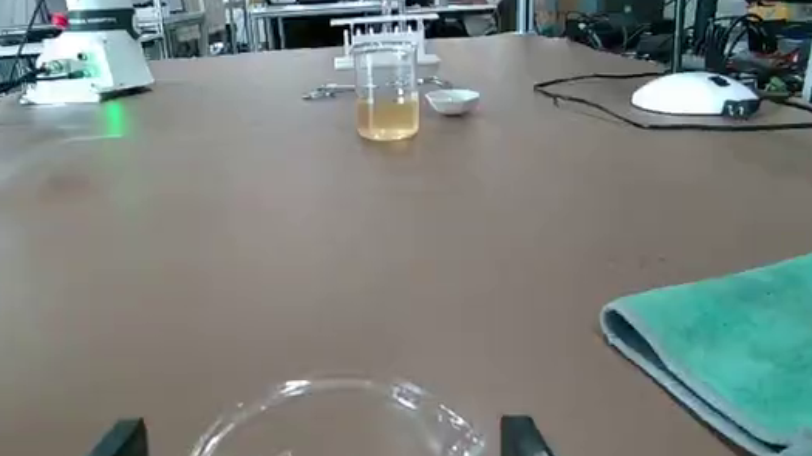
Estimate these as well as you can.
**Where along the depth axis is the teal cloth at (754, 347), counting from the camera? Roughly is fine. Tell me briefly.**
About 25 centimetres.

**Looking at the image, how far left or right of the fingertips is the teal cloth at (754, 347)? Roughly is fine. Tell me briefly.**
From here, 17 centimetres right.

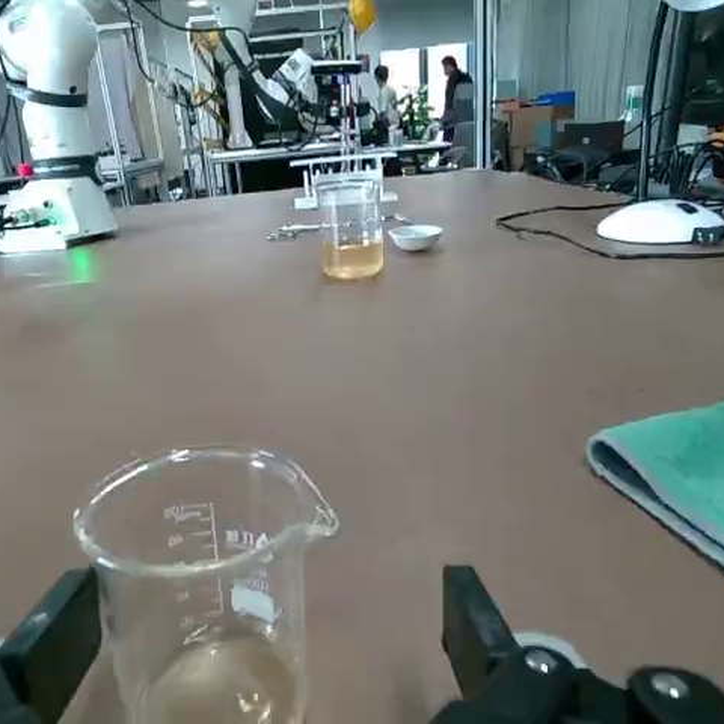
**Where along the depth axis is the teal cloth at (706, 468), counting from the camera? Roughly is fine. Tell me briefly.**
About 24 centimetres.

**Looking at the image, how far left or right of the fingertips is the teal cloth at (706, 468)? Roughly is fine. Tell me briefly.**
From here, 17 centimetres right.

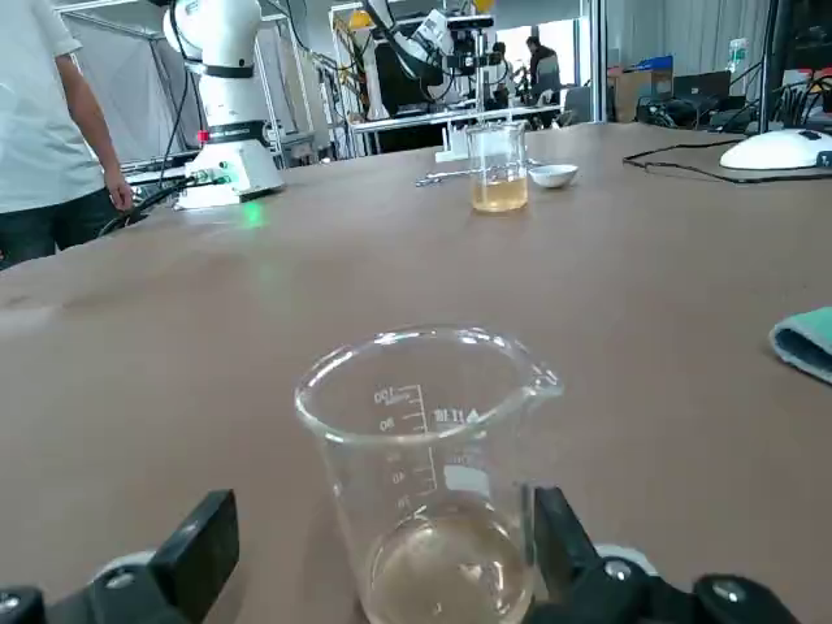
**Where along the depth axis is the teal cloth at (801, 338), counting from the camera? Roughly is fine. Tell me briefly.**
About 24 centimetres.

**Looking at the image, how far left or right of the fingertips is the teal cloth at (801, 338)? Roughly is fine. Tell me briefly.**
From here, 19 centimetres right.

